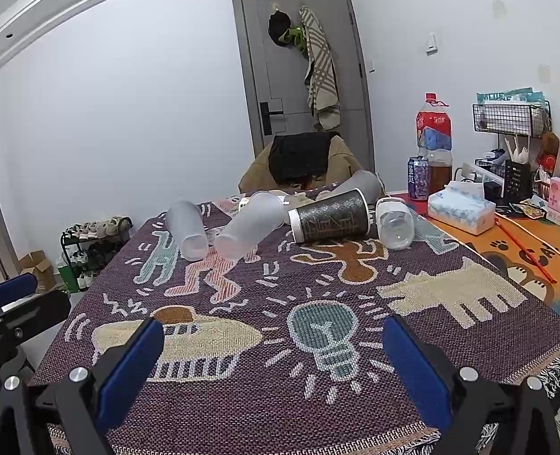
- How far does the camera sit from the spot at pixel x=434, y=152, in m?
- Roughly 0.659 m
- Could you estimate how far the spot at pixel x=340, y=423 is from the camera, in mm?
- Roughly 180 mm
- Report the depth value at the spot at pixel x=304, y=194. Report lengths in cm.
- Roughly 72.8 cm
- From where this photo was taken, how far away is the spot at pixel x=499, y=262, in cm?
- Roughly 35.4 cm
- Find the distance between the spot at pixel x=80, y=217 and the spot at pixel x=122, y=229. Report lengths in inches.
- Roughly 21.1 in
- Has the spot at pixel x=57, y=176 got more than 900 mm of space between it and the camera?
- Yes
